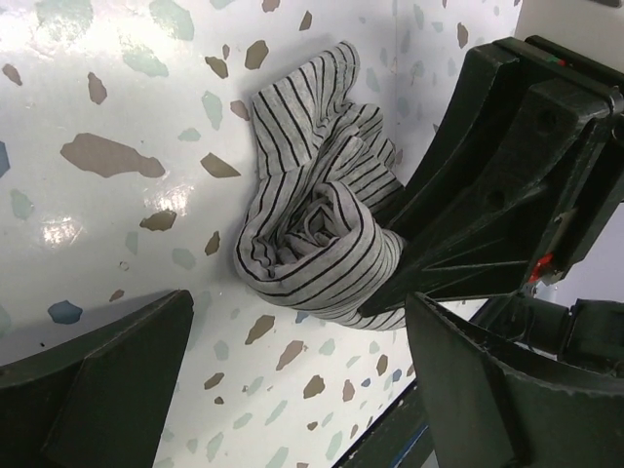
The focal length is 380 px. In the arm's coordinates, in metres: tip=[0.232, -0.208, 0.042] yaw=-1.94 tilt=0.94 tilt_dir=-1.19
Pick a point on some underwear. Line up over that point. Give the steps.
Underwear: pixel (316, 244)
Where the gripper would land: (285, 294)
Gap right in the picture ≈ 0.021 m
Gap up in the picture ≈ 0.017 m
Picture right, in the arm's axes = (cos(yaw), sin(yaw)) = (cos(-1.94), sin(-1.94)) = (-0.361, -0.933)
Picture up, in the arm's axes = (-sin(yaw), cos(yaw)) = (0.933, -0.361)
Move = gap right × picture right + gap up × picture up = 0.021 × (-0.361, -0.933) + 0.017 × (0.933, -0.361) = (0.008, -0.026) m
Target = tip + move = (0.232, -0.208) + (0.008, -0.026) = (0.240, -0.234) m
Distance to move = √(0.008² + (-0.026)²) = 0.027 m
Lined up to begin with (within 0.02 m)? 0.027 ≥ 0.02, so no
